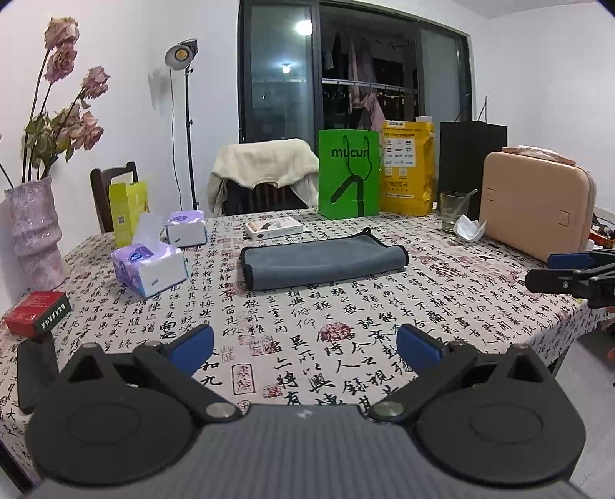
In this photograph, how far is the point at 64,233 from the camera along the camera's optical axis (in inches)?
25.51

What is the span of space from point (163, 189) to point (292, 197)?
85.2 cm

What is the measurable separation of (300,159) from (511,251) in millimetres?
1280

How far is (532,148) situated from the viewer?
0.487 meters

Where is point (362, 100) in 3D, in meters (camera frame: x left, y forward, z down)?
(-0.651, 2.936, -1.806)

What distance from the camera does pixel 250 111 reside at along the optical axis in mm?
2039

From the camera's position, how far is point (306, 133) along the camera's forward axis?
2.252 m

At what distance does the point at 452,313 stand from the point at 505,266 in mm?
253

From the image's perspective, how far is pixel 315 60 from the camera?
77.43 inches

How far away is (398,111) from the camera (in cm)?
307.1

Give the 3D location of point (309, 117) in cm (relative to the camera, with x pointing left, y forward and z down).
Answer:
(-3.0, 219.4, -115.6)

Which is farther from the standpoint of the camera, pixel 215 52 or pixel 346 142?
pixel 215 52

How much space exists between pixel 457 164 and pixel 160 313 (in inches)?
35.63

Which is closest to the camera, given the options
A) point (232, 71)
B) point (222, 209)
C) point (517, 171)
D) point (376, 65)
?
point (517, 171)

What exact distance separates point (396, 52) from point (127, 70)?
3653 millimetres

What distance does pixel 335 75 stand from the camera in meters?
3.014

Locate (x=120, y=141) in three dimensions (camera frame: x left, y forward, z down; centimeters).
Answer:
(87.7, 107.1, -54.5)

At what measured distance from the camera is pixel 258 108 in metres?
2.086

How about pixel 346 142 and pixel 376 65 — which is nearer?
pixel 346 142

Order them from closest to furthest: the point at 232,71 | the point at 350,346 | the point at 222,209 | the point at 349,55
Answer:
the point at 350,346 < the point at 222,209 < the point at 232,71 < the point at 349,55

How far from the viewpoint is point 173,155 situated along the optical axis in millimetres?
1694

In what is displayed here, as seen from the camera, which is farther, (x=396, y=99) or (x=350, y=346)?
(x=396, y=99)

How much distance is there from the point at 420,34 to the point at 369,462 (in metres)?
3.175
